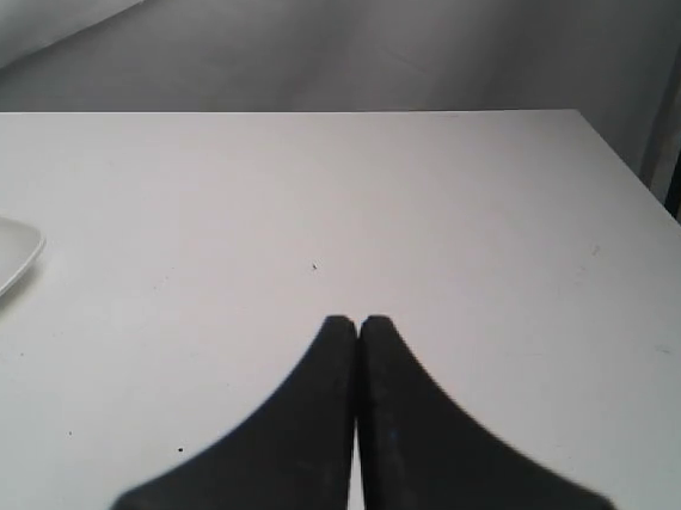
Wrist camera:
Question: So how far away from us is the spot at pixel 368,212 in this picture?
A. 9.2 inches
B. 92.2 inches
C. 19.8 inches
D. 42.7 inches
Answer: C. 19.8 inches

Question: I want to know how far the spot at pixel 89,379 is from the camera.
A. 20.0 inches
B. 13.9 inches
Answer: B. 13.9 inches

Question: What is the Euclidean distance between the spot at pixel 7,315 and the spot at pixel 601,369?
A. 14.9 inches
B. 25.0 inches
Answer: A. 14.9 inches

